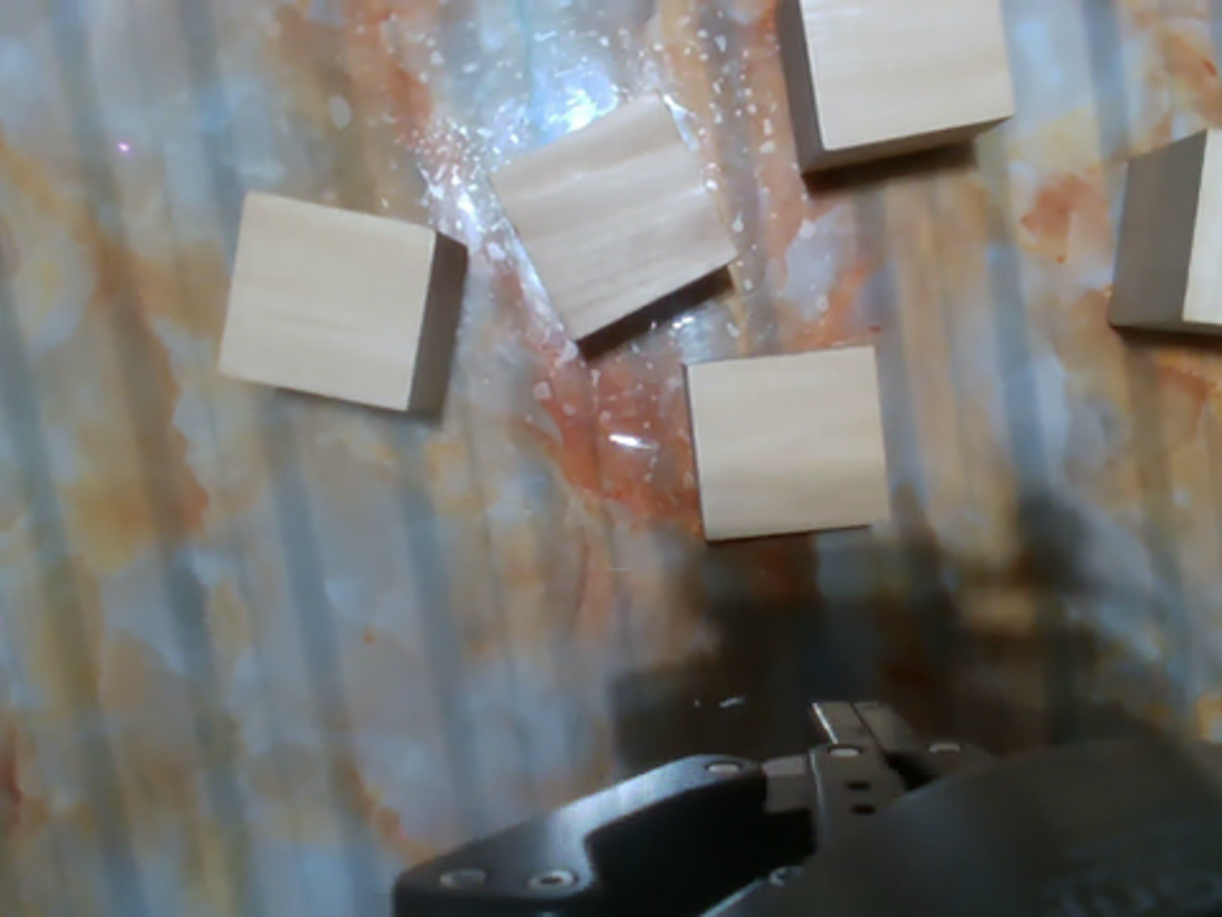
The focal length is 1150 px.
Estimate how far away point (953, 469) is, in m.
0.429
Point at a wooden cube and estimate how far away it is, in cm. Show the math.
Location: (347, 278)
Edge pixels: (232, 283), (454, 326)
Span in pixels = sqrt((454 - 232)^2 + (326 - 283)^2) = 226 px
Physical span: about 7.2 cm
Distance from the camera = focal length * physical span / span in pixels = 1150 * 7.2 / 226 = 36.6 cm
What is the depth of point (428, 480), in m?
0.427
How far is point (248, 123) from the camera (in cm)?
41.3
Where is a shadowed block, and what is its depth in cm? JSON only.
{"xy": [894, 62], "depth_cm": 35.7}
